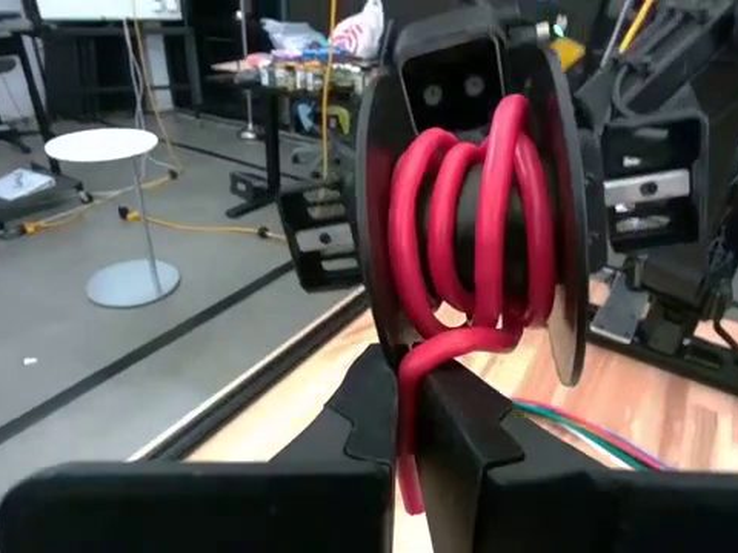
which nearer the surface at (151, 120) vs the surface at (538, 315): the surface at (538, 315)
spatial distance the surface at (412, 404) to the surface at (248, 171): 387.6 cm
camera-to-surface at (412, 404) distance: 8.9 cm
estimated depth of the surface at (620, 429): 56.3 cm
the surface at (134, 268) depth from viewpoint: 237.8 cm
